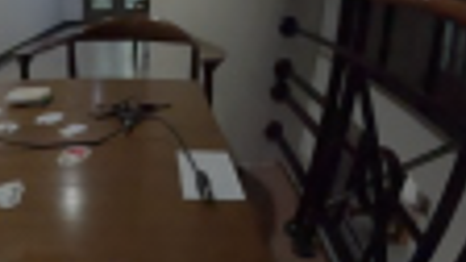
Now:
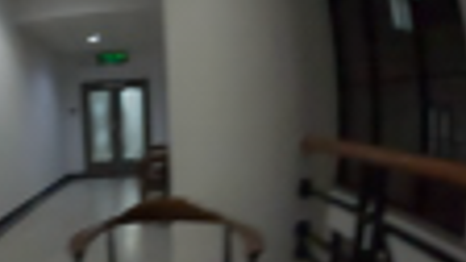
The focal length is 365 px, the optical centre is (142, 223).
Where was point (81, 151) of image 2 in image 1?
out of view
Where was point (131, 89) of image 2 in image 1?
out of view
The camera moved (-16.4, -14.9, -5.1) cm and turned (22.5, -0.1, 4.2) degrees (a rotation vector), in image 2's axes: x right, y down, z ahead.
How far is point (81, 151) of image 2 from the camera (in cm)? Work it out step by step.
Same point in image 1: out of view, so can't triangulate
Estimated depth ~ 684.6 cm
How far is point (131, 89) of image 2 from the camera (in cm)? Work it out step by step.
Same point in image 1: out of view, so can't triangulate
Estimated depth ~ 651.3 cm
